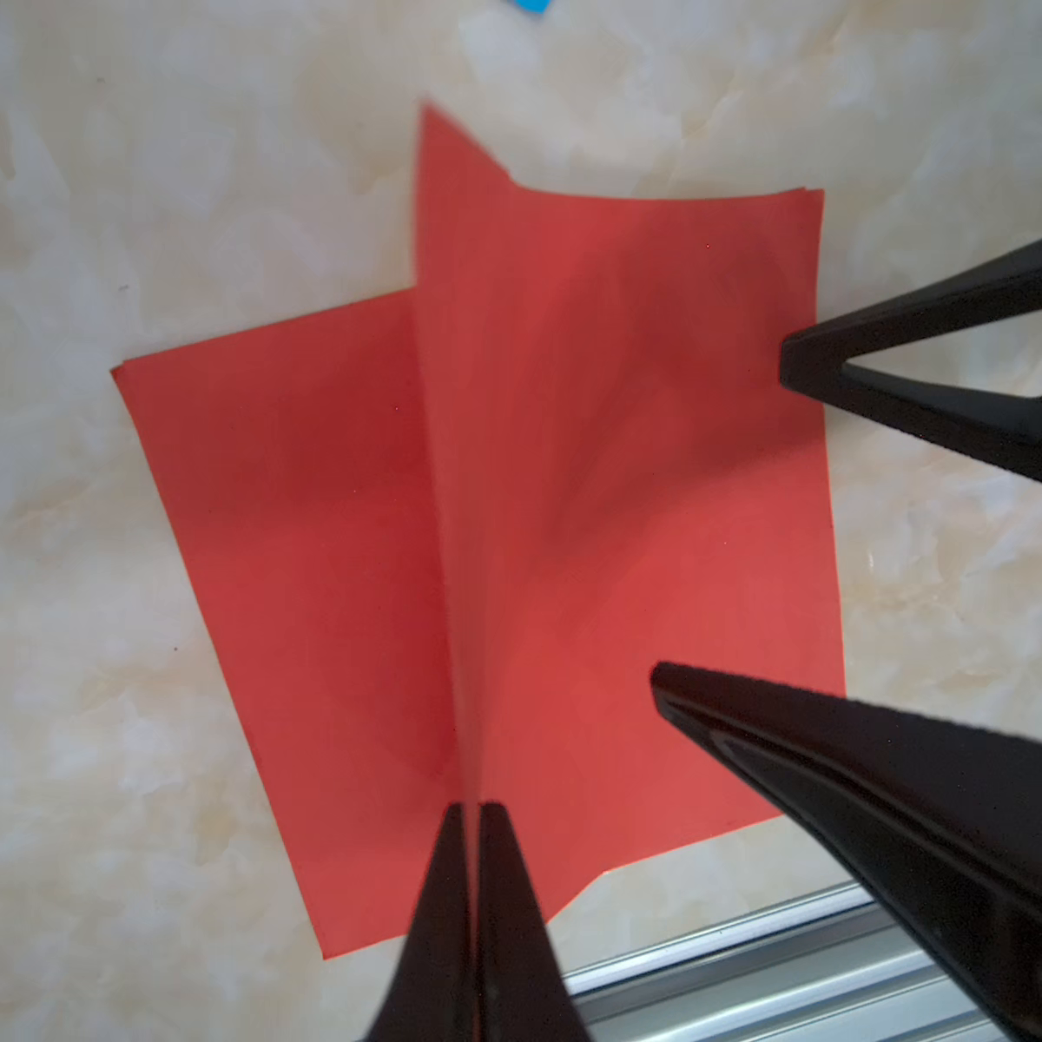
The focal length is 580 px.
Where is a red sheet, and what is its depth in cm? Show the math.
Location: (610, 533)
Opposite edges: (420, 153), (670, 848)
Size in the image = √((670 - 420)² + (848 - 153)²) = 739 px
Actual size ≈ 22.2 cm
Distance = focal length · actual size / size in the image = 580 · 22.2 / 739 = 17.4 cm
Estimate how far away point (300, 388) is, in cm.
16.1
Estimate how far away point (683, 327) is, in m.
0.17
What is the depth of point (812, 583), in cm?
19.1
